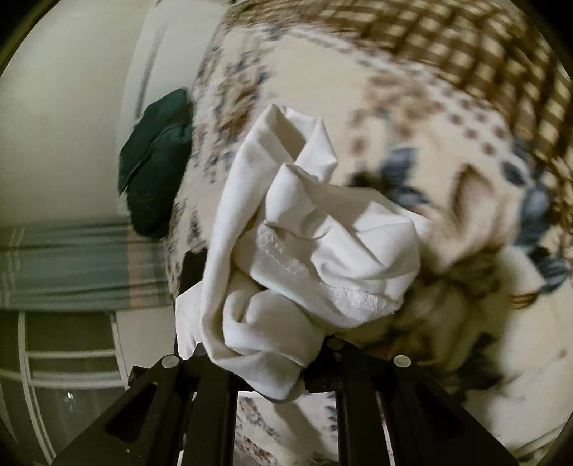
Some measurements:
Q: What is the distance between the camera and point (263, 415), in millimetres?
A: About 445 millimetres.
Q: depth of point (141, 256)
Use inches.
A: Its depth is about 64.2 inches.
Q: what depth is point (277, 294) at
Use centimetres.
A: About 7.4 centimetres from the camera.
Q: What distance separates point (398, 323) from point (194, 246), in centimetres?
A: About 74.4 centimetres apart.
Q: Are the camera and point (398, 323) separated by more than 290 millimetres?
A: no
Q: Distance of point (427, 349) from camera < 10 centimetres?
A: no
